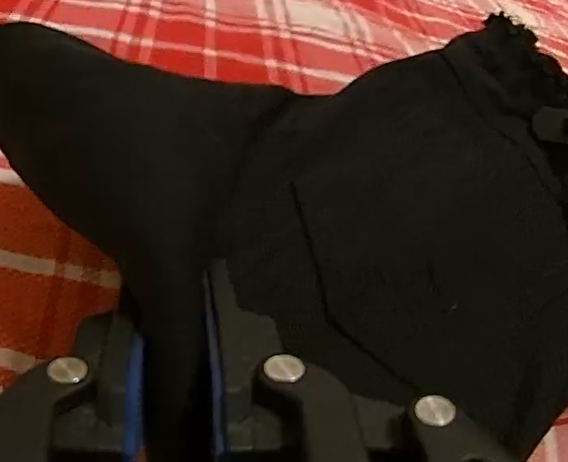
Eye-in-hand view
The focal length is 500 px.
### how far away is the spot at column 298, row 210 from the camera in this shot
(Unit: centimetres)
17.3 centimetres.

### Determine whether the spot at column 323, row 198 is positioned at a distance of less than 11 centimetres from the camera. (yes/no)
no

### how far away is the spot at column 551, row 204 from the camera in this shot
(Unit: centimetres)
Roughly 22.4 centimetres from the viewpoint.

### Now determine: the spot at column 162, row 445 or the spot at column 129, row 33, which is farther from the camera?
I'd go with the spot at column 129, row 33.

### Measure the straight-line distance from the spot at column 407, row 39 to the spot at column 524, row 341. (Unit: centimetres)
Somewhere around 30.1 centimetres.

### At what distance from the camera does the spot at column 407, row 39 appear in centimetres?
It's about 39.5 centimetres away.

### In the actual world, the spot at column 551, row 204 is how far from the spot at column 298, row 210 in centimetres?
Roughly 14.1 centimetres in a straight line.

